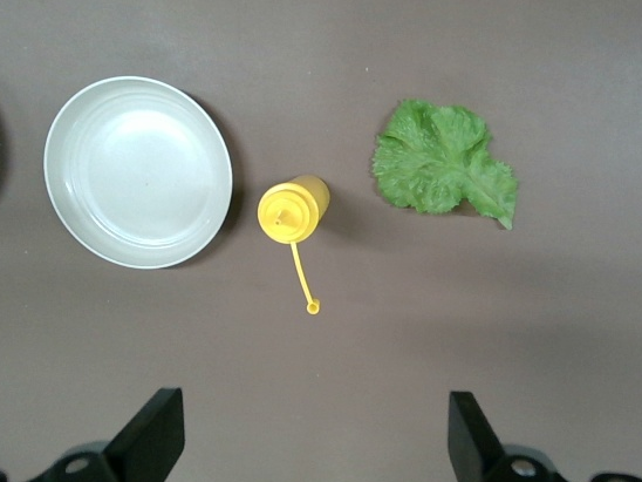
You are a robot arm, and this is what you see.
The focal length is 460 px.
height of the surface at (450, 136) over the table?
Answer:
2.1 centimetres.
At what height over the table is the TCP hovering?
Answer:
33.8 centimetres.
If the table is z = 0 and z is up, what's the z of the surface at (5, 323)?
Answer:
0.0 centimetres.
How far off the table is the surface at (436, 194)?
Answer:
2.2 centimetres.
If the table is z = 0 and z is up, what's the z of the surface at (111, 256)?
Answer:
2.3 centimetres.
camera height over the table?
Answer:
48.6 centimetres.
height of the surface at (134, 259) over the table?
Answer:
2.1 centimetres.
